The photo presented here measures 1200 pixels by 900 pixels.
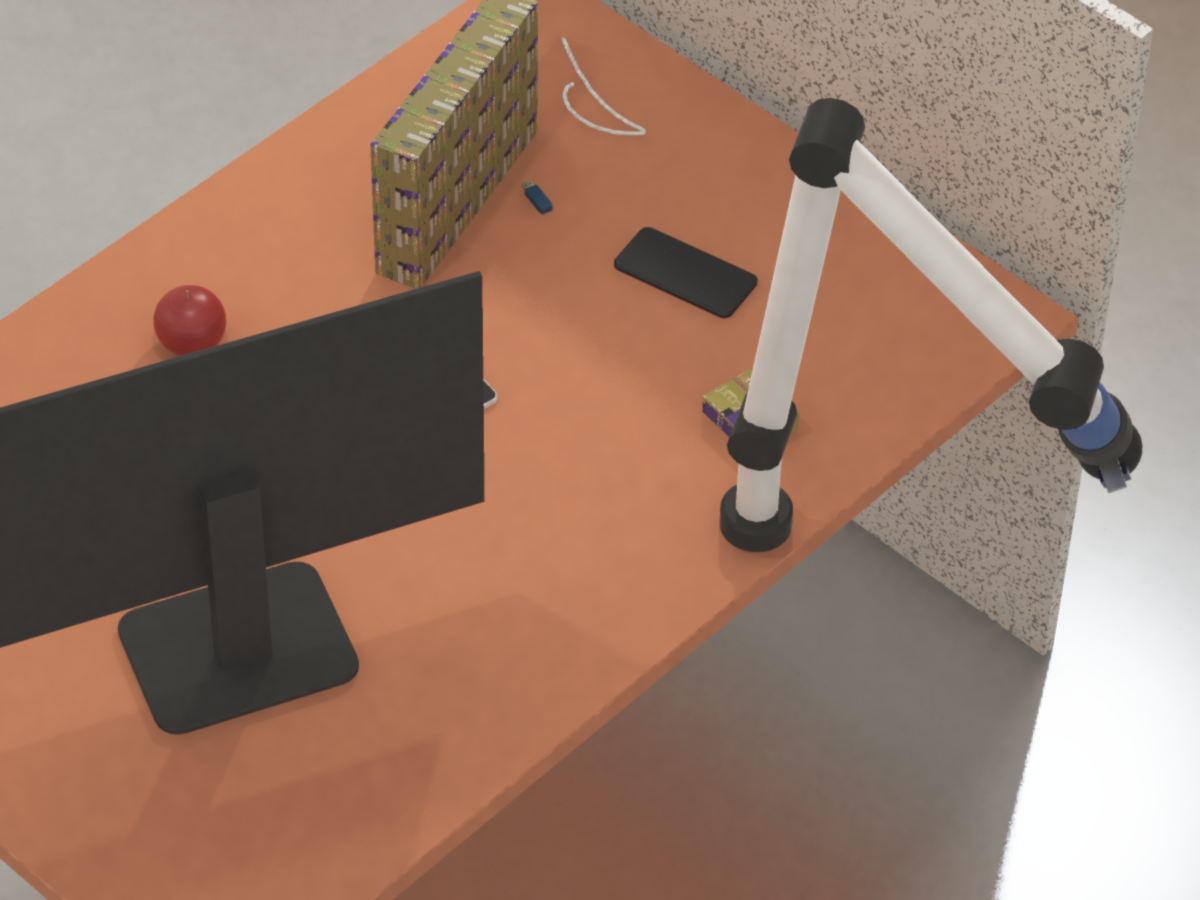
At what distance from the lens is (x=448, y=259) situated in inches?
178.50

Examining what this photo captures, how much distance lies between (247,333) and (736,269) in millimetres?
554

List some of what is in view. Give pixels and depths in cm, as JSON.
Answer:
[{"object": "phone", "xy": [685, 272], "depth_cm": 451.5}, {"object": "plug", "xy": [537, 197], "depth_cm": 458.7}]

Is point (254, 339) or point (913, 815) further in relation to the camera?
point (913, 815)

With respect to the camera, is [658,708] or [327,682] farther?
[658,708]

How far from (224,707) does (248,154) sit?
812 millimetres

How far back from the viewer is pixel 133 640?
4.154 meters

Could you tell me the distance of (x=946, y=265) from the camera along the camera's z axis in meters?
3.794

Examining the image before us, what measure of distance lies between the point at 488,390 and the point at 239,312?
0.305m

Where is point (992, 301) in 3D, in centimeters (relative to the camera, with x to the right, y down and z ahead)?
(37.1, -14.0, 379.0)

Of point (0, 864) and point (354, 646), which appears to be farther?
point (0, 864)

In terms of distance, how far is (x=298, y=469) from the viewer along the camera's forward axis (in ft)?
13.074

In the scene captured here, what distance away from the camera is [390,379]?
3.941 m

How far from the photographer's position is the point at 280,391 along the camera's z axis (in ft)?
12.763

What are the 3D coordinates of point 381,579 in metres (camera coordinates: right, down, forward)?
(-0.230, 0.136, 4.226)

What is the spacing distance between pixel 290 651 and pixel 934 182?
0.972m

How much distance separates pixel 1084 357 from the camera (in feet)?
12.430

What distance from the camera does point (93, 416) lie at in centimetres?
381.1
